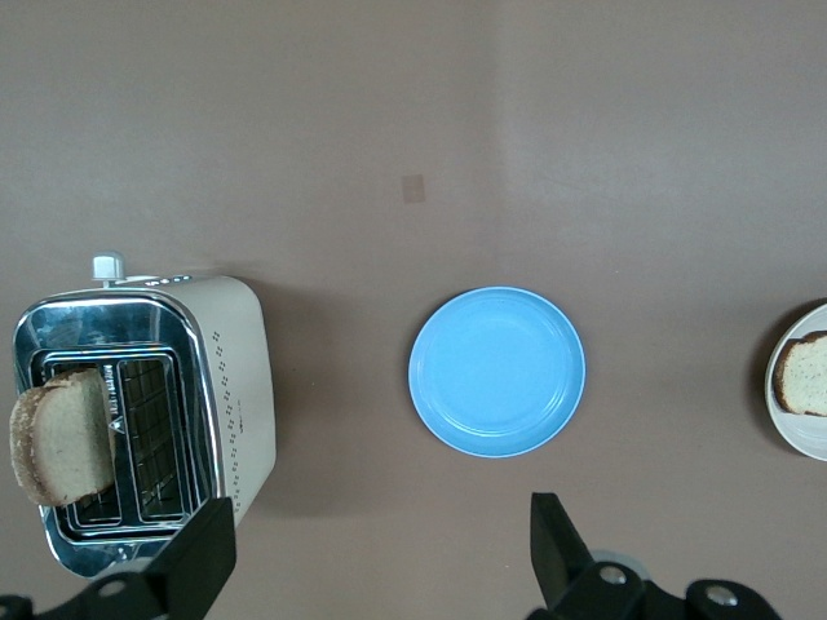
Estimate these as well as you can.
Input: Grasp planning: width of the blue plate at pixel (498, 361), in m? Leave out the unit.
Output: 0.199
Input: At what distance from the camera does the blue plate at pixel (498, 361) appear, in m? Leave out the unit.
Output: 0.574
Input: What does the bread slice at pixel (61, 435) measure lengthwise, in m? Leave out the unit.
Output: 0.097
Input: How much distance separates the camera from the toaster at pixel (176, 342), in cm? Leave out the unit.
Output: 39.0
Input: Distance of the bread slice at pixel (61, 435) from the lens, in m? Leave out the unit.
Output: 0.376
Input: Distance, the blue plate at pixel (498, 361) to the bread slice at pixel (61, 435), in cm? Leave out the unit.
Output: 41.5
